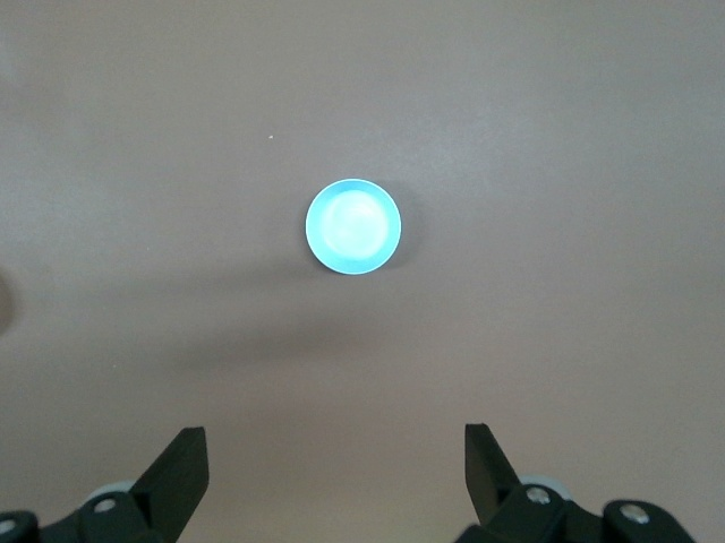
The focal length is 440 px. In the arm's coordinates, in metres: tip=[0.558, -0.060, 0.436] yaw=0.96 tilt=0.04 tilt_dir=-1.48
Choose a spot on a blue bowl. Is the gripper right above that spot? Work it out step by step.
Blue bowl: pixel (354, 217)
Spot straight below the gripper: (363, 274)
Error right in the image ≈ -0.012 m
Error up in the image ≈ 0.073 m
Image right, in the arm's axes = (cos(yaw), sin(yaw)) = (cos(0.96), sin(0.96)) = (0.574, 0.819)
Image up, in the arm's axes = (-sin(yaw), cos(yaw)) = (-0.819, 0.574)
Move = error right × image right + error up × image up = -0.012 × (0.574, 0.819) + 0.073 × (-0.819, 0.574) = (-0.067, 0.032) m
Goal = tip + move = (0.558, -0.060) + (-0.067, 0.032) = (0.491, -0.028) m
Distance to move = √((-0.067)² + 0.032²) = 0.074 m
Lined up (within 0.02 m)? 0.074 ≥ 0.02, so no
